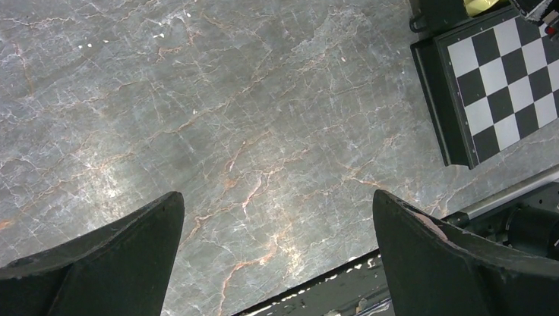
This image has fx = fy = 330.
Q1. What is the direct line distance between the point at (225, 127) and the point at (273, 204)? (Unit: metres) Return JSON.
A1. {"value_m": 0.09}

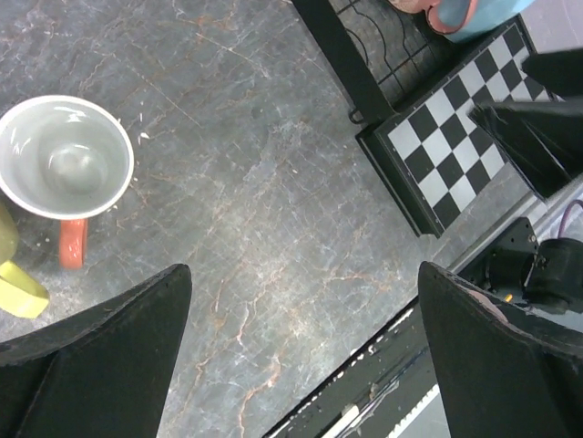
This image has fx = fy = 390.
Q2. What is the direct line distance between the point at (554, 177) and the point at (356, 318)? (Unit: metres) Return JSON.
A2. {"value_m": 0.29}

